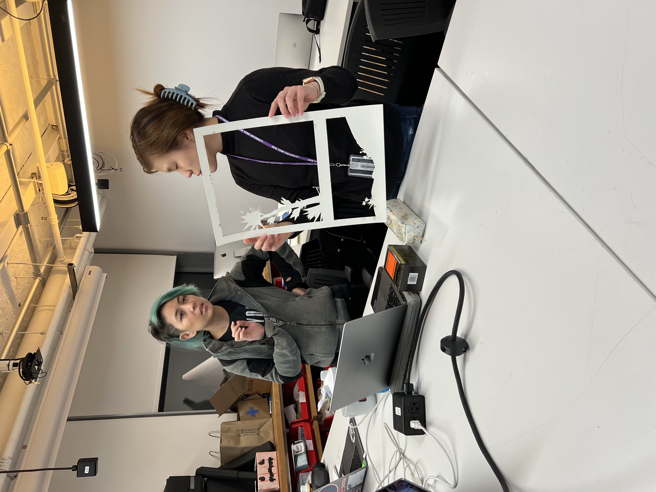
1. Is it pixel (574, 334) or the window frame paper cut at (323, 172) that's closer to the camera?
Pixel (574, 334)
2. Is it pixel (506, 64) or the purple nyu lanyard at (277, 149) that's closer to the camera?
Pixel (506, 64)
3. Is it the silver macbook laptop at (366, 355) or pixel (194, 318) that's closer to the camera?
The silver macbook laptop at (366, 355)
